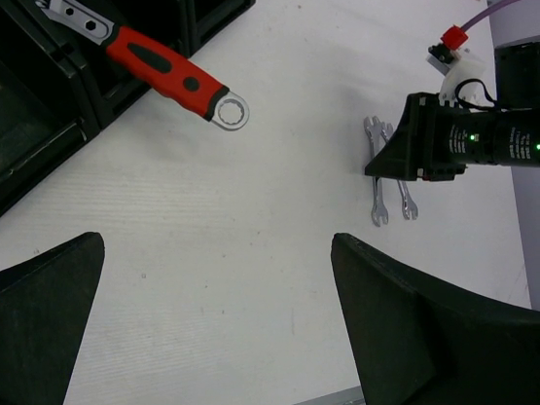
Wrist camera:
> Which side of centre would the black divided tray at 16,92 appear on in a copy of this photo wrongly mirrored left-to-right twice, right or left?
Left.
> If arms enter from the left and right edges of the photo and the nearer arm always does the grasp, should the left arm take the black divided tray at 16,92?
Yes.
